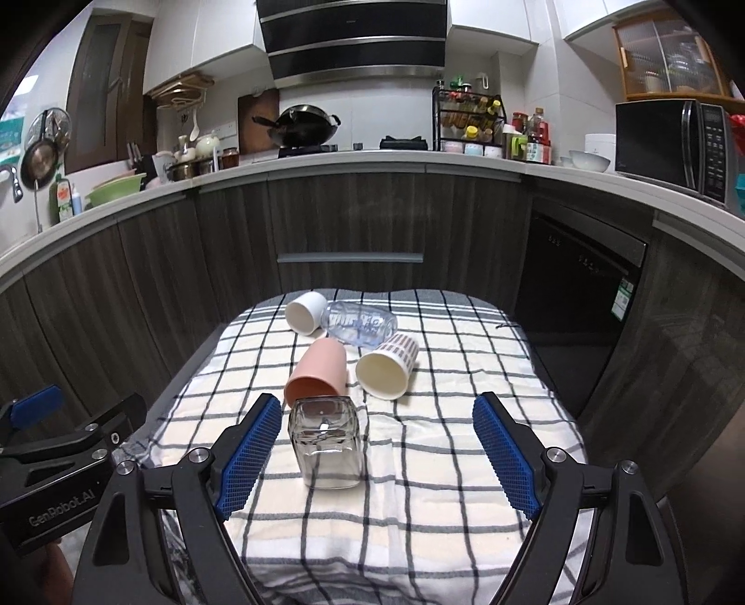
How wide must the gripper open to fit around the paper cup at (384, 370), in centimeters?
About 6.6 centimeters across.

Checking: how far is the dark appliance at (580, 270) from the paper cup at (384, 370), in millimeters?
About 611 millimeters.

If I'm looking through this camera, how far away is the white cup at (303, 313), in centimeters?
Close to 50.0 centimeters.

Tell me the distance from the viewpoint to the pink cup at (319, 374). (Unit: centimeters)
It's 32.6 centimeters away.

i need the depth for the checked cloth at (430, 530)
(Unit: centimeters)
Looks like 22.0 centimeters.

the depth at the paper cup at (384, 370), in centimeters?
Roughly 37.1 centimeters.

